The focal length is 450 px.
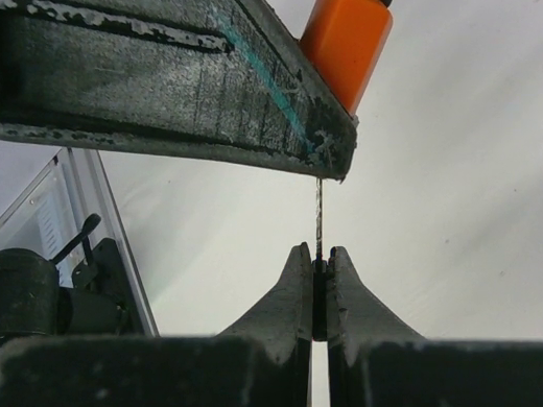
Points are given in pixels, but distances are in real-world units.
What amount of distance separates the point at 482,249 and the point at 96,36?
27.5cm

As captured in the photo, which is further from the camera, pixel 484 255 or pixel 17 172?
pixel 17 172

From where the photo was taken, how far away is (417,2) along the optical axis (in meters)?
0.391

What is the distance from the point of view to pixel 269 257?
0.401m

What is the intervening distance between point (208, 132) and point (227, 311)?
0.332 m

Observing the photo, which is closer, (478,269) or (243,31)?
(243,31)

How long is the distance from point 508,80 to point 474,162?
0.223 feet

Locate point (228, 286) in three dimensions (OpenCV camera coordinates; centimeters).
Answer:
(-3.8, 7.6, 42.0)

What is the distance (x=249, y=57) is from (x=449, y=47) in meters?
0.318

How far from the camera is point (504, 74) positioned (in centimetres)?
32.0

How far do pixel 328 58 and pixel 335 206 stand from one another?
0.281 m

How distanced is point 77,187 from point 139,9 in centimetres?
57.9

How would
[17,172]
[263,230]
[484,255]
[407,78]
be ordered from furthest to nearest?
[17,172] > [263,230] > [407,78] > [484,255]

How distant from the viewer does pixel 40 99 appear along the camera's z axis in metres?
0.098

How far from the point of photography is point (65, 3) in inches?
3.63

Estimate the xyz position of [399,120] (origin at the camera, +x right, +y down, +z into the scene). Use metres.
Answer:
(0.106, -0.069, 0.364)

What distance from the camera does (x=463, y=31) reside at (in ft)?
1.160

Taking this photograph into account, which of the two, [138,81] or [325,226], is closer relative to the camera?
[138,81]

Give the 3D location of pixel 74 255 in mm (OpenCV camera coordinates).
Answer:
(-233, 62, 571)

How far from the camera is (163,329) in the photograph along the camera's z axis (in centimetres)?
45.3

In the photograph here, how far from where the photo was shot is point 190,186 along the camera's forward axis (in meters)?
0.497

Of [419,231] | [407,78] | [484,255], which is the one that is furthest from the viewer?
[407,78]

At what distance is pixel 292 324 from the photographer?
3.30 inches
